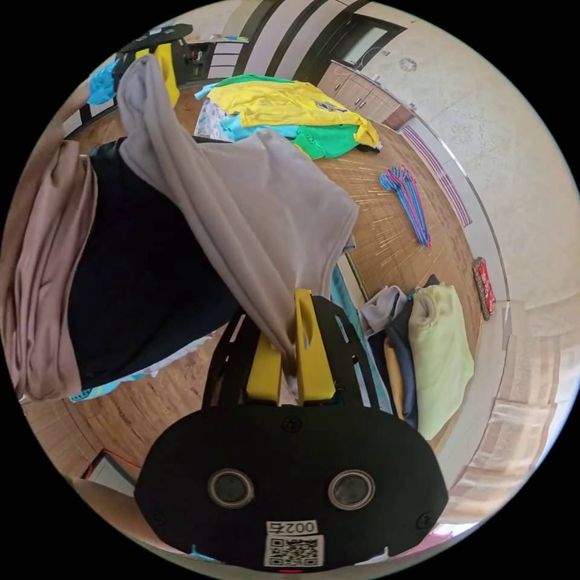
**Question:** depth check: pixel (188, 405) beyond pixel (401, 366)?
A) Yes B) No
**Answer:** A

**Question:** Need depth of pixel (192, 392) from the camera.
A) 134.8 cm B) 72.5 cm C) 250.7 cm
**Answer:** B

**Question:** distance camera pixel (333, 171)
A) 29.1 cm B) 49.9 cm C) 17.0 cm D) 9.9 cm
**Answer:** B

**Question:** From where this photo was taken, how far away is pixel (421, 271)?
A) 32.0 cm B) 62.4 cm
**Answer:** B

**Question:** Guess how far pixel (366, 154) is from the lens.
A) 102.3 cm B) 158.6 cm C) 66.0 cm D) 42.6 cm
**Answer:** C

**Question:** Camera distance of pixel (326, 367)?
A) 6.8 cm B) 13.8 cm
**Answer:** A

